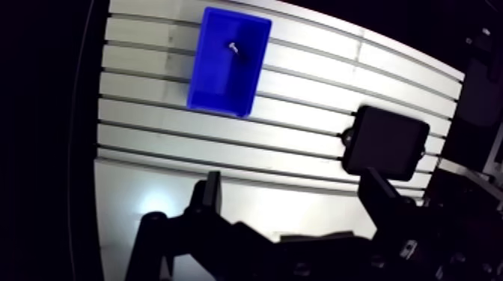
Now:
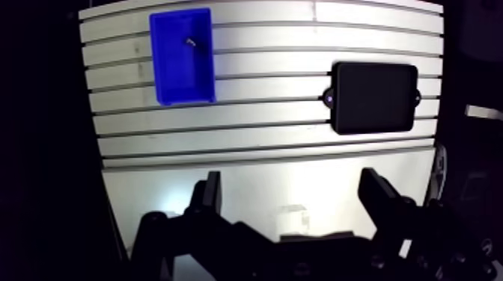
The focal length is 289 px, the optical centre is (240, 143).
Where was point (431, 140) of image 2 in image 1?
[421, 193]
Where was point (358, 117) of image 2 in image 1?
[368, 161]
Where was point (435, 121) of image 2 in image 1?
[429, 176]
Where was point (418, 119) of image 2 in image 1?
[417, 172]
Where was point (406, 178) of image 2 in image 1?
hidden
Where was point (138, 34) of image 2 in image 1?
[176, 22]
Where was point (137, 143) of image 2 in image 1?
[142, 139]
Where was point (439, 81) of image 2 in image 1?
[443, 141]
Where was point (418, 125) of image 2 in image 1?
[415, 177]
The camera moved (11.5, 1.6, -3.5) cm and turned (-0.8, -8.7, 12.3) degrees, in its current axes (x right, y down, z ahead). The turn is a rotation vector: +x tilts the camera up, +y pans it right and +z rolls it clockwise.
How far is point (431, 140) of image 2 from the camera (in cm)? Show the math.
Same point in image 1: (421, 193)
Lens distortion: too large to triangulate
Depth ≈ 60.3 cm
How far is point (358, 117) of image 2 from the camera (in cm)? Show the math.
Same point in image 1: (368, 161)
Lens distortion: too large to triangulate
Depth ≈ 56.9 cm
